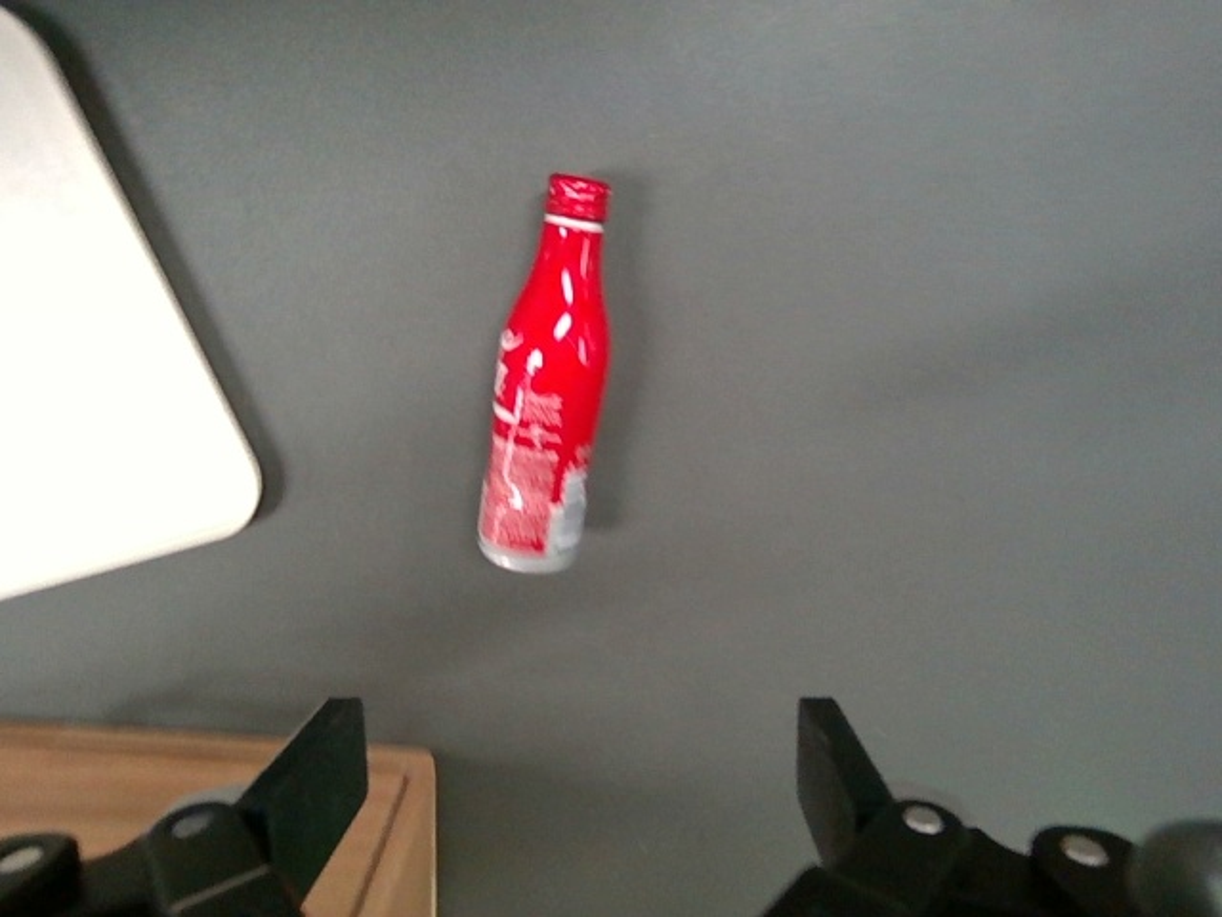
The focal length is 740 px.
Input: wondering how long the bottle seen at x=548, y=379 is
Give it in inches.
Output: 7.4
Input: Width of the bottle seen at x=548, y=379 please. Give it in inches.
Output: 2.0
